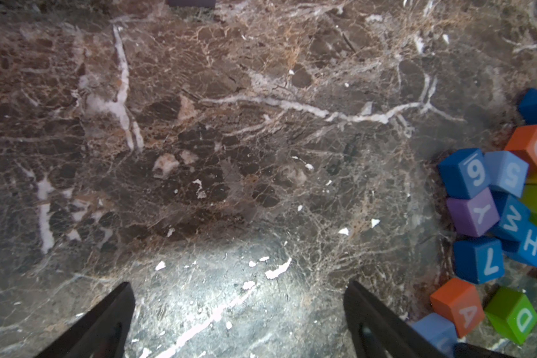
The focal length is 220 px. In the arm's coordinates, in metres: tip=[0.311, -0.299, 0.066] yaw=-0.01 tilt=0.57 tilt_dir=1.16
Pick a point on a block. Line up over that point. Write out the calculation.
Block: at (457, 302)
Going straight down, the gripper lands at: (220, 256)
Error right in the image ≈ 0.183 m
Error up in the image ≈ -0.041 m
Image right, in the arm's axes = (cos(yaw), sin(yaw)) = (cos(-0.01), sin(-0.01)) = (1.000, -0.010)
Image up, in the arm's axes = (-sin(yaw), cos(yaw)) = (0.010, 1.000)
Move = error right × image right + error up × image up = 0.183 × (1.000, -0.010) + (-0.041) × (0.010, 1.000) = (0.183, -0.043) m
Target = tip + move = (0.311, -0.299) + (0.183, -0.043) = (0.494, -0.342) m
Distance to move = √(0.183² + (-0.043)²) = 0.188 m
Lined up before moving (within 0.02 m)? 0.188 ≥ 0.02, so no
